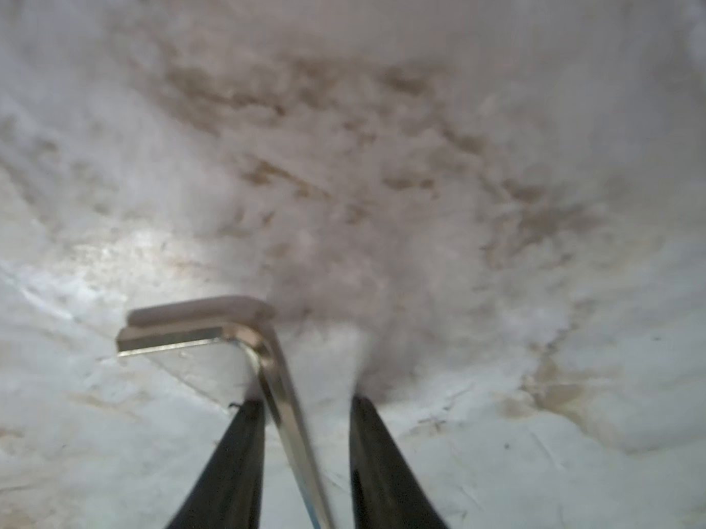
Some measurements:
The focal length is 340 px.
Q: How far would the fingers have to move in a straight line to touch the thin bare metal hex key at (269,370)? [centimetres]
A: 2.2 cm away.
